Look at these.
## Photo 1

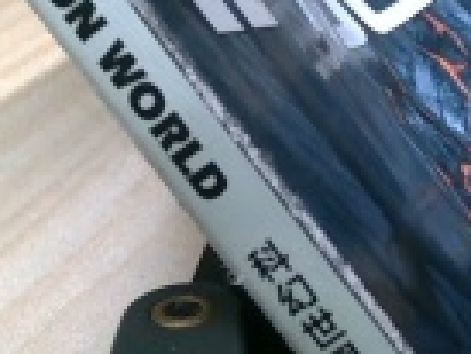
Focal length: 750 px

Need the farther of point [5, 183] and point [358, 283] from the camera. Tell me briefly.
Point [5, 183], by depth.
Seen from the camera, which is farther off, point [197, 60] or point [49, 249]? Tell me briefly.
Looks like point [49, 249].
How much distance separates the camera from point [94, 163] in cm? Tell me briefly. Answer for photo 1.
Estimated at 16.9 centimetres.
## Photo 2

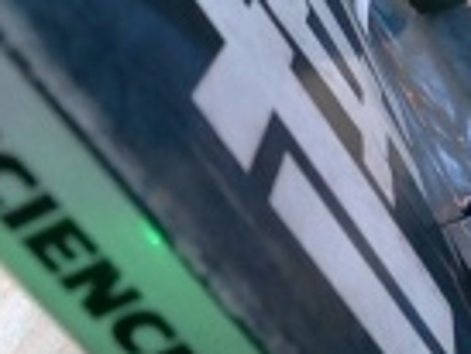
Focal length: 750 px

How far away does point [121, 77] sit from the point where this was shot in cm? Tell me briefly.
About 4.3 centimetres.
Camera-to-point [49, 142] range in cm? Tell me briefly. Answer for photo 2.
Point [49, 142] sits about 3.7 centimetres away.
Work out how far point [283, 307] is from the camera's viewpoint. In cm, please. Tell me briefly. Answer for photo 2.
I'd estimate 4.6 centimetres.
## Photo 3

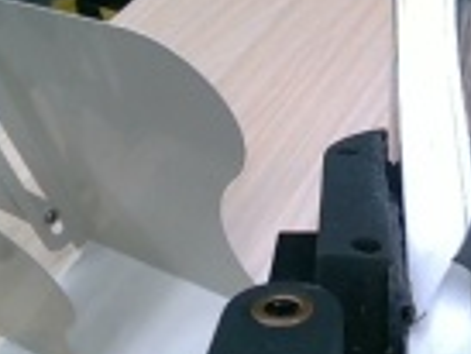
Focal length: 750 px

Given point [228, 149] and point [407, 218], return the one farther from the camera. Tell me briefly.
My answer is point [228, 149].
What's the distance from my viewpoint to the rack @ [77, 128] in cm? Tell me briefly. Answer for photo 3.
34.9 centimetres from the camera.
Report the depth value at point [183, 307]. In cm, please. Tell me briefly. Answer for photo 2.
Maybe 4.1 centimetres.
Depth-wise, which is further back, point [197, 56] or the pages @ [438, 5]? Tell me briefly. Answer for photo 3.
Point [197, 56] is further away.
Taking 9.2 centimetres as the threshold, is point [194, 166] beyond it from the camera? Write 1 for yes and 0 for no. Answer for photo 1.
0
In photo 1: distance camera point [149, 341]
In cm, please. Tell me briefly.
I'd say 6.9 centimetres.
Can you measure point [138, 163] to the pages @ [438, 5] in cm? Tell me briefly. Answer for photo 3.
Straight line: 23.1 centimetres.
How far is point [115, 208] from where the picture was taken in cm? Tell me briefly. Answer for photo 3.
Estimated at 38.7 centimetres.
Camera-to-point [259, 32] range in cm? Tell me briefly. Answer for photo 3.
It's 54.3 centimetres away.
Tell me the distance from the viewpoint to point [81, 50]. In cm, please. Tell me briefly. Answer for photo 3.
Point [81, 50] sits about 30.0 centimetres away.
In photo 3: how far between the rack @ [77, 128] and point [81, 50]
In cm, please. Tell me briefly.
I get 5.7 centimetres.
